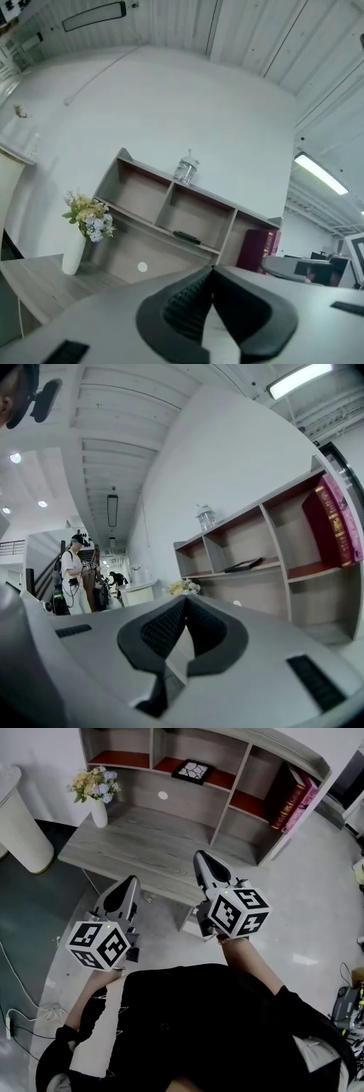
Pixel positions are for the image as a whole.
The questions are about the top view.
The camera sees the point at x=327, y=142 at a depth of 1196 millimeters.
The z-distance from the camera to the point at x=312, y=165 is 1219 millimeters.
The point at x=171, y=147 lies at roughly 790 millimeters from the camera.
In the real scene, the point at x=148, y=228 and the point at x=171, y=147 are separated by 466 millimeters, point to point.
